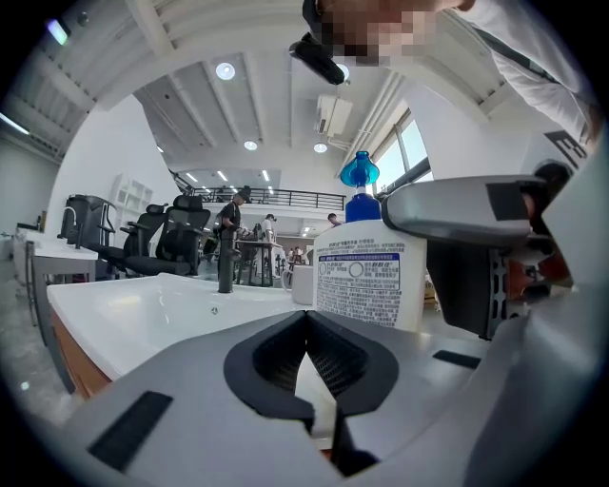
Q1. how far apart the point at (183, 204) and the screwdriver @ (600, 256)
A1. No screwdriver in view, so I can't say.

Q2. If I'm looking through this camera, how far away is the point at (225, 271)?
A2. 15.0 inches

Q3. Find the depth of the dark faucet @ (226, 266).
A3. 15.1 inches

